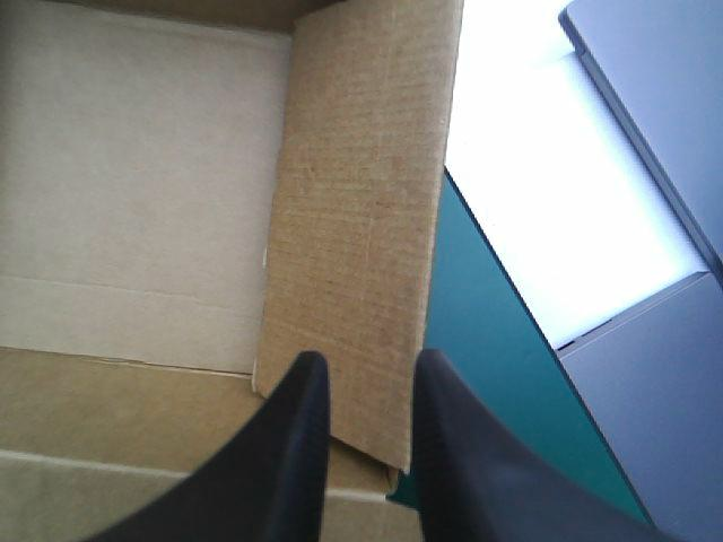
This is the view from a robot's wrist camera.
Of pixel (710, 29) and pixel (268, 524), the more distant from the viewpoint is pixel (710, 29).
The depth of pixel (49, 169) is 282 mm.
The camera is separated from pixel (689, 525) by 306 mm.
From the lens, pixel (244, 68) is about 284 mm away.
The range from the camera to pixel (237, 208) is 286 mm.
